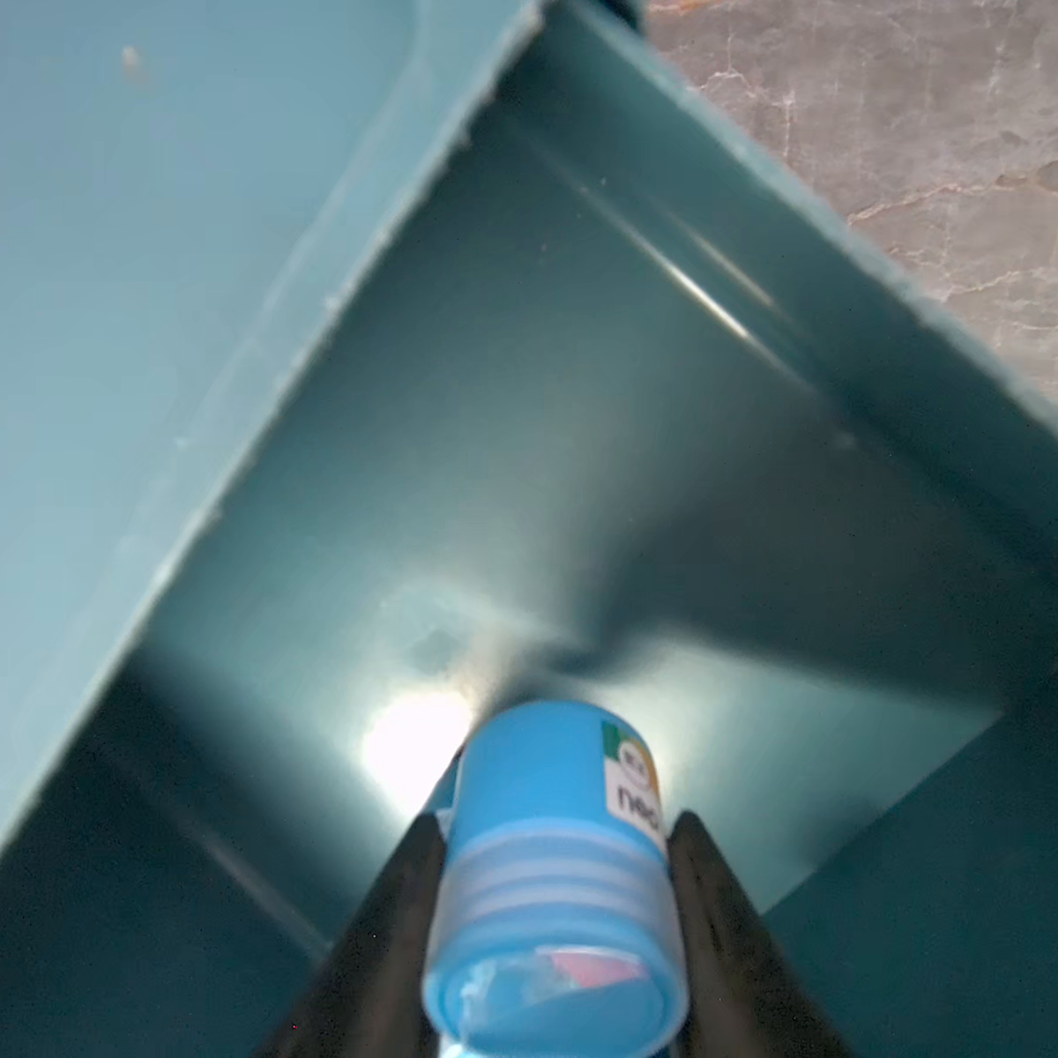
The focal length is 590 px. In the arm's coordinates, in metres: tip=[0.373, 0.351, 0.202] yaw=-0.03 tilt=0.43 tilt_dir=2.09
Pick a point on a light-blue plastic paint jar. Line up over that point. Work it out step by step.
Light-blue plastic paint jar: at (553, 949)
Where the gripper would land: (551, 853)
Offset right in the image ≈ 0.007 m
Offset up in the image ≈ 0.008 m (as if seen from straight overhead; perspective puts the point's pixel below the landing spot)
Image right, in the arm's axes = (cos(yaw), sin(yaw)) = (cos(-0.03), sin(-0.03)) = (1.000, -0.030)
Image up, in the arm's axes = (-sin(yaw), cos(yaw)) = (0.030, 1.000)
Move = offset right × image right + offset up × image up = 0.007 × (1.000, -0.030) + 0.008 × (0.030, 1.000) = (0.007, 0.008) m
Goal = tip + move = (0.373, 0.351) + (0.007, 0.008) = (0.380, 0.359) m
Length of the move = √(0.007² + 0.008²) = 0.011 m
Lined up before moving (within 0.02 m)? 0.011 < 0.02, so yes
